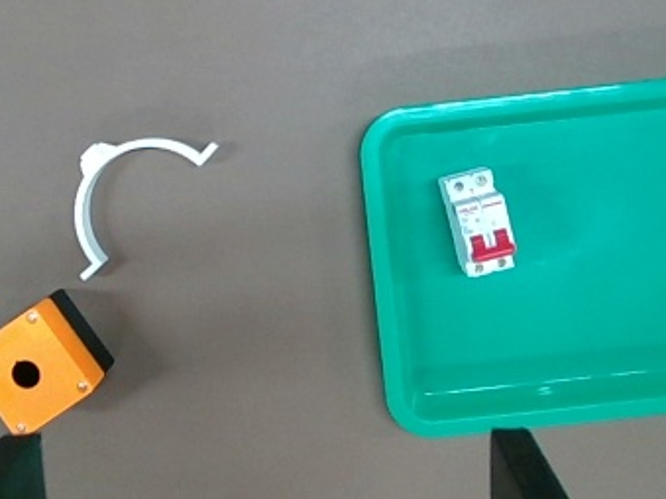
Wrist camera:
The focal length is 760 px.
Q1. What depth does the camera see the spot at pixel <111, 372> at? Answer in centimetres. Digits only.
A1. 63.8

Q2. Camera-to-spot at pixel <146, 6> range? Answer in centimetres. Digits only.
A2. 58.1

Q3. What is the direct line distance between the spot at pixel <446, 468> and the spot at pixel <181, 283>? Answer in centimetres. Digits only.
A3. 26.8

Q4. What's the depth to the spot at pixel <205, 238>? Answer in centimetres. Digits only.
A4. 61.7

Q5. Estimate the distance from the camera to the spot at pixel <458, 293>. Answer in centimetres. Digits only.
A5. 62.6

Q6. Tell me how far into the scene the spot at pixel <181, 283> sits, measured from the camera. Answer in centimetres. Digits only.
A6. 62.4

